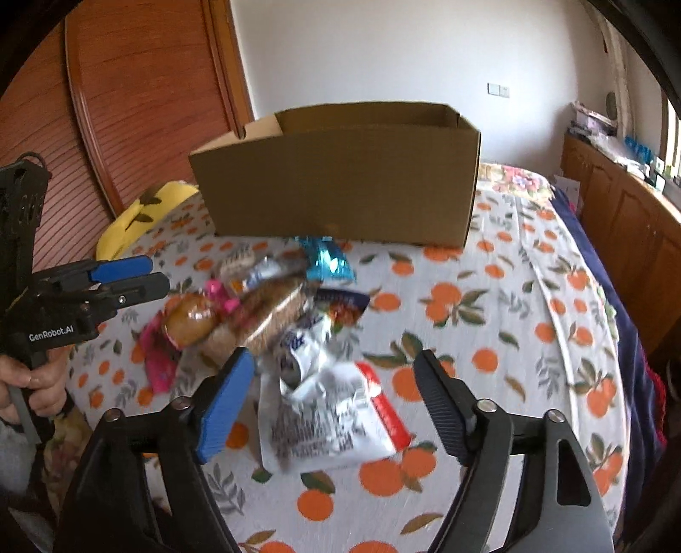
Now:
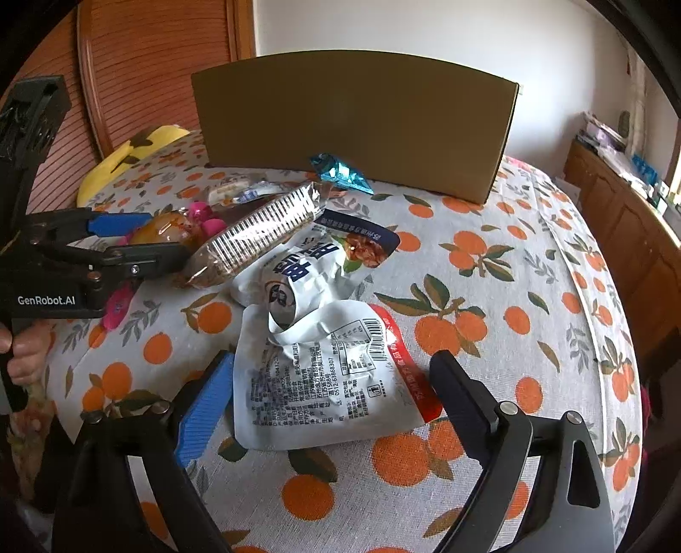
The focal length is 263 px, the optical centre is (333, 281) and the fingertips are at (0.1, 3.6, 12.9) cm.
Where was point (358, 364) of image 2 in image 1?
[345, 413]
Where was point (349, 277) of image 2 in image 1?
[336, 338]
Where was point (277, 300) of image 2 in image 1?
[286, 366]
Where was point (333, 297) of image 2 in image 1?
[328, 357]
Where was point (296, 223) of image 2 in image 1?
[293, 310]
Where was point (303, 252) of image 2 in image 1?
[298, 326]
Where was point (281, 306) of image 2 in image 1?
[290, 370]
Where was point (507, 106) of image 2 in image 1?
[472, 156]
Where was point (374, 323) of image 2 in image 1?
[358, 381]
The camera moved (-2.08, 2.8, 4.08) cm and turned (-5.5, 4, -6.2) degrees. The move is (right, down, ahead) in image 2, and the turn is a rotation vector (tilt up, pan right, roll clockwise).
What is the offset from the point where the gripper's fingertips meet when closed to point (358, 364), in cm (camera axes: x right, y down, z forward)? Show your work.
In image 1: (345, 413)
Lens distortion: small
Without the rotation = (345, 413) rotated by (5.5, -4, 6.2) degrees = (314, 382)
Shift in x = 314 − 358 = -44 px
Pixels from centre = 314 − 333 = -19 px
Depth = (focal length × move right − pixels from centre × move ahead) / shift = (263 × (-2.08) − (-19) × 4.08) / (-44) = (-547.04 − (-77.52)) / (-44) = -469.52 / (-44) = 10.7 cm
Right of the camera = (x − centre x) × depth / focal length = (358 − 333) × 10.7 / 263 = 1.0 cm
Down from the camera = (y − centre y) × depth / focal length = (364 − 281) × 10.7 / 263 = 3.4 cm
From the fingertips = (right, down, depth) − fingertips = (1.0, 3.4, 10.7) − (0.1, 3.6, 12.9) = (0.9, -0.2, -2.2) cm
Is that point where the fingertips would close? yes
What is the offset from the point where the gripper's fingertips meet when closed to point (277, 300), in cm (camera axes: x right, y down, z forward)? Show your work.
In image 1: (286, 366)
Lens distortion: too large to triangulate
Depth ≈ 12.5 cm
Right of the camera = (x − centre x) × depth / focal length = (277 − 333) × 12.5 / 263 = -2.7 cm
Down from the camera = (y − centre y) × depth / focal length = (300 − 281) × 12.5 / 263 = 0.9 cm
From the fingertips = (right, down, depth) − fingertips = (-2.7, 0.9, 12.5) − (0.1, 3.6, 12.9) = (-2.8, -2.7, -0.4) cm
Is that point where the fingertips would close? no
